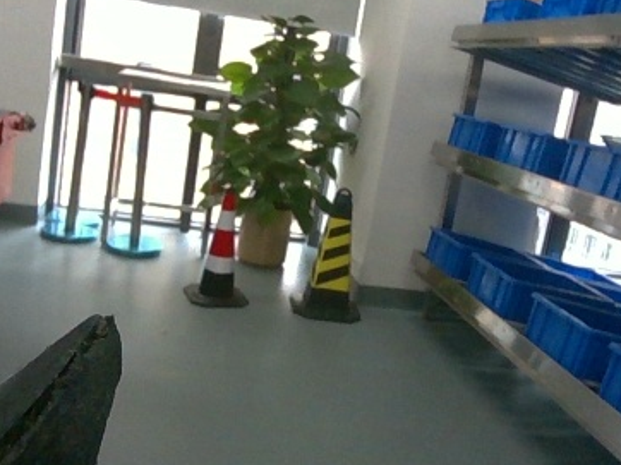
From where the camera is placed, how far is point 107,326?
0.327ft

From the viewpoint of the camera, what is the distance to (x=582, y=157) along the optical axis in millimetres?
2303

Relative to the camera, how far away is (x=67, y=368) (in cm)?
8.6

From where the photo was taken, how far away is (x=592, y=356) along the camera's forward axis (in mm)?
2141

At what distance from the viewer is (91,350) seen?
0.296ft

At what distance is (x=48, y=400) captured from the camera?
0.267ft

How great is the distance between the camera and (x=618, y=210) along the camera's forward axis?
79.37 inches

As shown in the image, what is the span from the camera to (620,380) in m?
1.984
